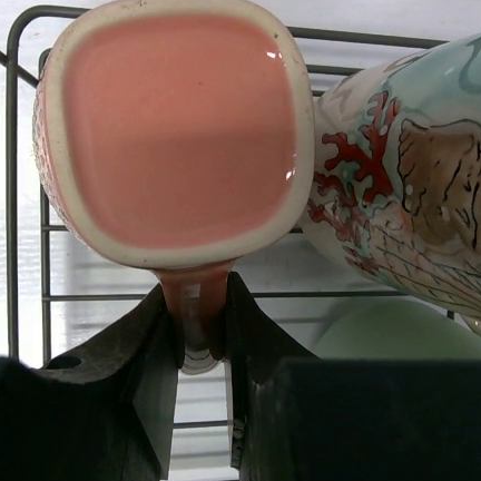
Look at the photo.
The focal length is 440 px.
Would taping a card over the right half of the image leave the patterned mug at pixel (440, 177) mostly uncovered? no
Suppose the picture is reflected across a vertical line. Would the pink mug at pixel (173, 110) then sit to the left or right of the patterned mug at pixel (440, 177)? right
